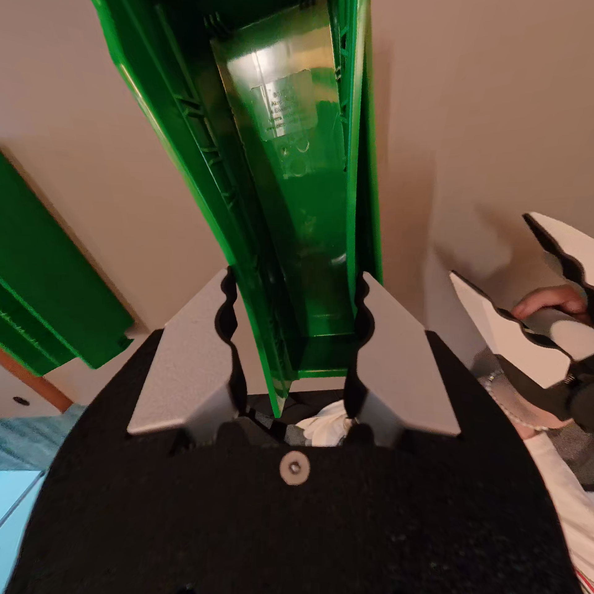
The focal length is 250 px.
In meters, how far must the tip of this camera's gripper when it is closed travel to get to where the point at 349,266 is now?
0.032

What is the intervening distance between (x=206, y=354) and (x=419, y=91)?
0.906ft

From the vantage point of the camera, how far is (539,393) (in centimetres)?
17.3

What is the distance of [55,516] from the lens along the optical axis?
0.047 metres

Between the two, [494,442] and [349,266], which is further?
[349,266]

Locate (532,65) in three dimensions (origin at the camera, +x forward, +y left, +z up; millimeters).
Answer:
(201, -190, 186)

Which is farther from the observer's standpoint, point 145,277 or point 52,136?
point 145,277

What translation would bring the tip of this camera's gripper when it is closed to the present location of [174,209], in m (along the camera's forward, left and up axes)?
(0.148, 0.148, 0.091)

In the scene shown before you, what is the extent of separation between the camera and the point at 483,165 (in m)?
0.242

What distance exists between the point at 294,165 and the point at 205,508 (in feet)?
0.608

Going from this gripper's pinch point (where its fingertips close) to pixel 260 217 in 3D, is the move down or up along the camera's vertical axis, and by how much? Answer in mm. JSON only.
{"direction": "up", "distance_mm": 45}

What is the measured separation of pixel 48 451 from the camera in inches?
107.00

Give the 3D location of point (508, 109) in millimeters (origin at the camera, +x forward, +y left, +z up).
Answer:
(217, -185, 163)

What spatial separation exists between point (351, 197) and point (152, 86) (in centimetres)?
9.9

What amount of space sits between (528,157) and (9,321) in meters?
0.619

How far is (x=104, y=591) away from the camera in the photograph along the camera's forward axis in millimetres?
36

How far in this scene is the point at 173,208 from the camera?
0.988 feet

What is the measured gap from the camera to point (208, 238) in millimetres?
317

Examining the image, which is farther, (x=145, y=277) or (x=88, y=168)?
(x=145, y=277)

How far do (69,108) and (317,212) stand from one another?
285 millimetres

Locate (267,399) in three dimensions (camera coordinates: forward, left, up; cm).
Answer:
(58.3, 6.9, -23.9)

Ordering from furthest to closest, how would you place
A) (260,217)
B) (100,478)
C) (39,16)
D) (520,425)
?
(520,425) > (39,16) > (260,217) > (100,478)

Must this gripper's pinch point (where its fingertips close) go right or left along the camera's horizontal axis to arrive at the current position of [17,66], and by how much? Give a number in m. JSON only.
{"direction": "left", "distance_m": 0.268}

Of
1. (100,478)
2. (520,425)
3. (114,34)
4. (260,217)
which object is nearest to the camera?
(100,478)

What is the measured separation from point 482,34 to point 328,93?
15.6 cm

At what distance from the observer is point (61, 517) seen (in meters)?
0.046

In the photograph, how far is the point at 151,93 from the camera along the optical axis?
0.341ft
